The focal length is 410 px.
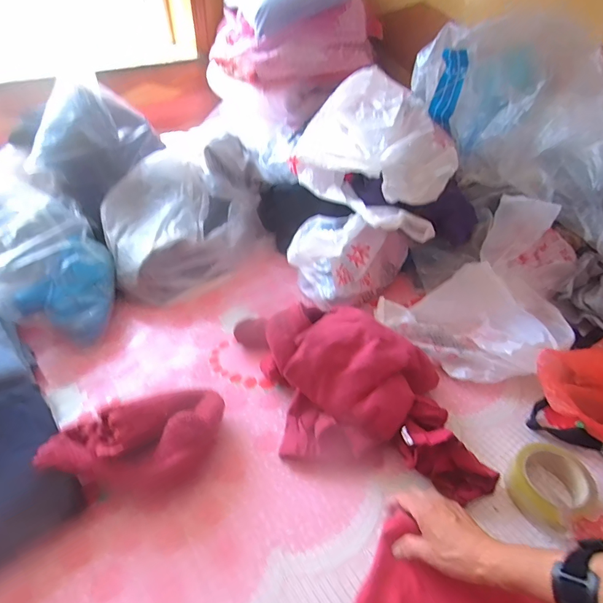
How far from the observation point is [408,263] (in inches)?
36.71

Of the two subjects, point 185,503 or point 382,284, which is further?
point 382,284

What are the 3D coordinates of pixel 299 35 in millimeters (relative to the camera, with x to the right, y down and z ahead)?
(-7, -819, 1256)

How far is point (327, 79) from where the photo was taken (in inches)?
53.93

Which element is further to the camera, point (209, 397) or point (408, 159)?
point (408, 159)

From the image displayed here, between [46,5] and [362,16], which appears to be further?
[46,5]

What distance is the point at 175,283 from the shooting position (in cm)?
88.1

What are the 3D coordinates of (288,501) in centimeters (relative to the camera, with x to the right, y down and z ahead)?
(-1.7, 27.7, 56.3)

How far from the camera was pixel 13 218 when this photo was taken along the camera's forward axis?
80.4 centimetres

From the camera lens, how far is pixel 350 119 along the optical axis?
2.791 ft

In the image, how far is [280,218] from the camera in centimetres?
101.0

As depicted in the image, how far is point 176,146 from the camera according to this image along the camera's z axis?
4.999 ft

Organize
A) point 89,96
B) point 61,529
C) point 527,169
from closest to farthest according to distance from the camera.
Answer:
1. point 61,529
2. point 527,169
3. point 89,96

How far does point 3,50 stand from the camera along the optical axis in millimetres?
1486

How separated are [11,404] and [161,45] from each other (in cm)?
171.3

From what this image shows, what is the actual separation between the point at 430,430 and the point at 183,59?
1.73 m

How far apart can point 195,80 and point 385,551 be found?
5.893ft

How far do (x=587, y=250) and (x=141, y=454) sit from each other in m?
0.87

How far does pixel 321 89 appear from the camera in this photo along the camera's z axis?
140.1 centimetres

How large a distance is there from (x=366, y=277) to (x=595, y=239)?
43.8 centimetres

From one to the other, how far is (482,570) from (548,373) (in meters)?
0.29

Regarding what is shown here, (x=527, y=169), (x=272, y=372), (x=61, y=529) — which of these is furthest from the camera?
(x=527, y=169)

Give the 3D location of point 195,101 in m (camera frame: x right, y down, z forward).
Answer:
(-0.450, -0.848, 1.729)
